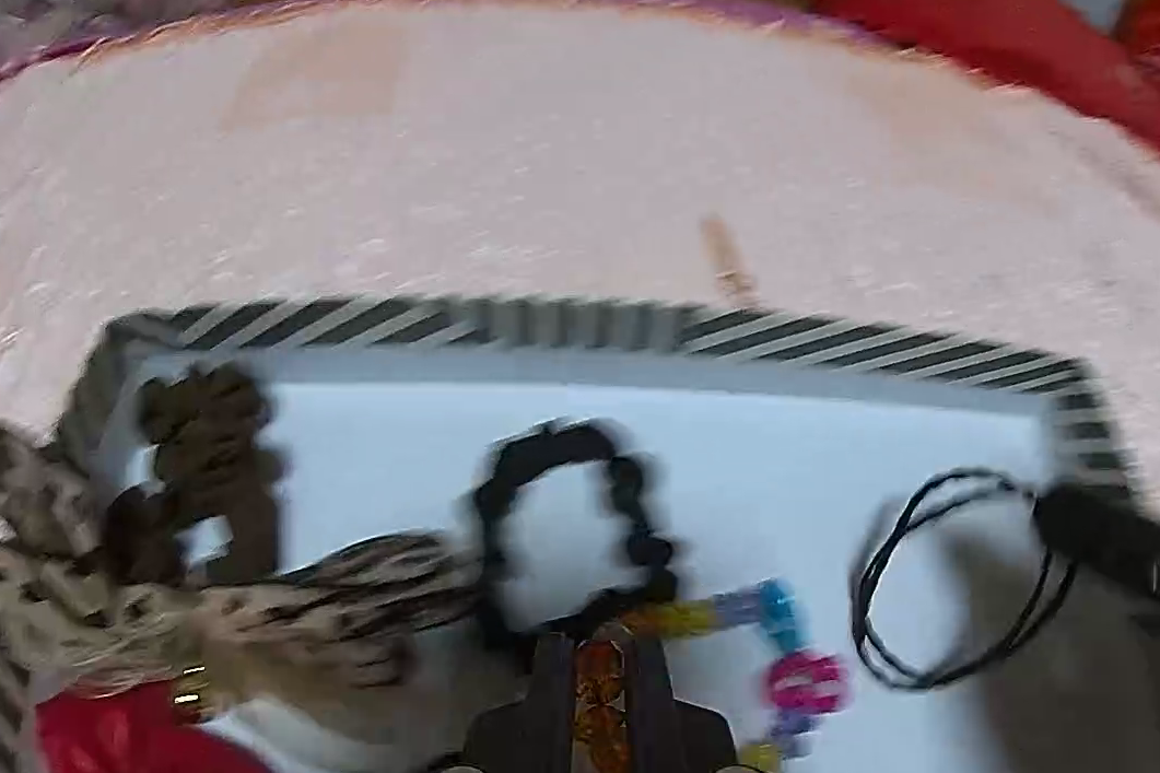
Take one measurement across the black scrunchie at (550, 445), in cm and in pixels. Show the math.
Physical size ≈ 4.7 cm
Edge pixels: (480, 571), (642, 499)
Size in pixels = √((642 − 480)² + (571 − 499)²) = 177 px
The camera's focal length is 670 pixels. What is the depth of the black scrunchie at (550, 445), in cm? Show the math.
Depth = focal length × physical size / size in pixels = 670 × 4.7 / 177 = 17.8 cm
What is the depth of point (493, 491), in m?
0.18
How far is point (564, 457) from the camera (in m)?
0.18
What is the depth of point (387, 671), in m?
0.15
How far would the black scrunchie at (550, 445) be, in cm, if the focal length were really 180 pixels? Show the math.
Depth = focal length × physical size / size in pixels = 180 × 4.7 / 177 = 4.8 cm
